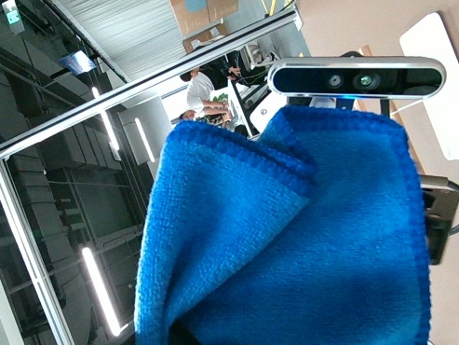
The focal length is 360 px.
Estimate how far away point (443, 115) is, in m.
0.618
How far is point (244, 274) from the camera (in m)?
0.154
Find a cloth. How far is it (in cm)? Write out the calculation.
Location: (318, 254)
Edge pixels: (138, 264), (427, 264)
Size in the image = 427 − 138 = 289 px
Physical size ≈ 12.0 cm
Distance from the camera = focal length × physical size / size in the image = 360 × 12.0 / 289 = 14.9 cm
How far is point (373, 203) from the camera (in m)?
0.149
